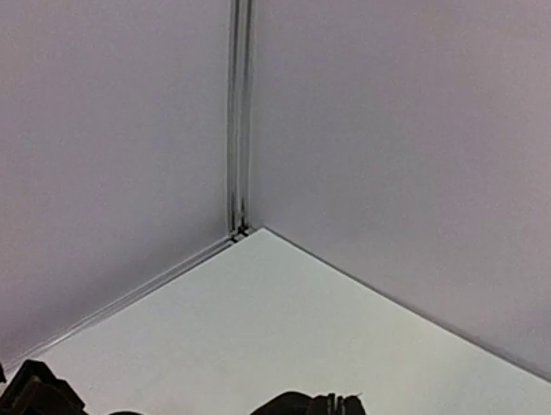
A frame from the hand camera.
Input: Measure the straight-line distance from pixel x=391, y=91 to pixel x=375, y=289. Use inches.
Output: 13.9 in.
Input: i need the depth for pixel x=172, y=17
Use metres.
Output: 0.666 m.
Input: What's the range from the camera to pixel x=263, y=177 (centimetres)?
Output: 88.3 cm.
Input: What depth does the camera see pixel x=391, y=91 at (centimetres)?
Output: 62.2 cm.
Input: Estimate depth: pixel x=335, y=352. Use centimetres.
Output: 67.9 cm.
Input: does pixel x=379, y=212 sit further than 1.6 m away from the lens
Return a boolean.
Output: False
